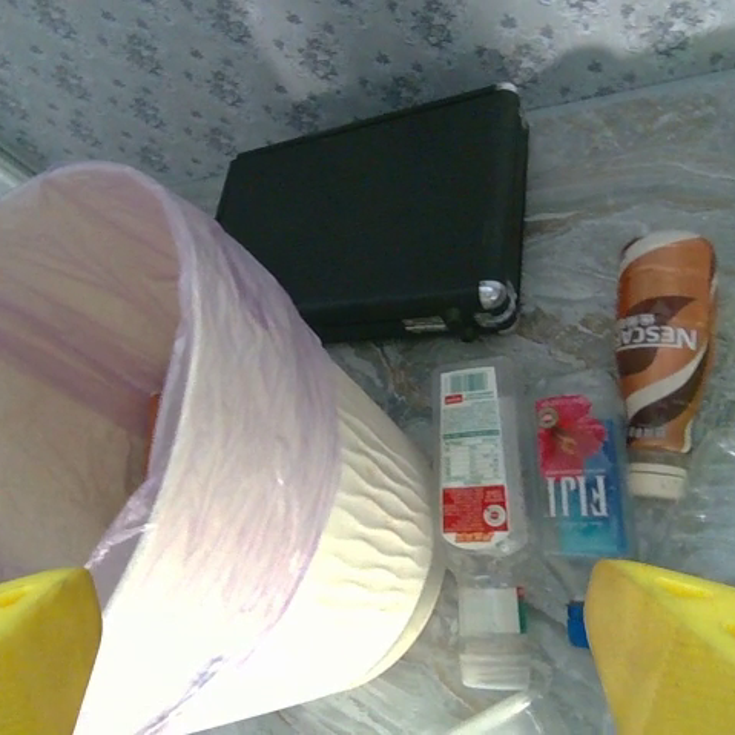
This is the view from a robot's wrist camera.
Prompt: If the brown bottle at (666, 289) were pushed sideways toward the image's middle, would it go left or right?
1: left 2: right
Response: 1: left

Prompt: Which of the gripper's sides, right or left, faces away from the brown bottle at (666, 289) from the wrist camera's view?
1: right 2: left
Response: 2: left

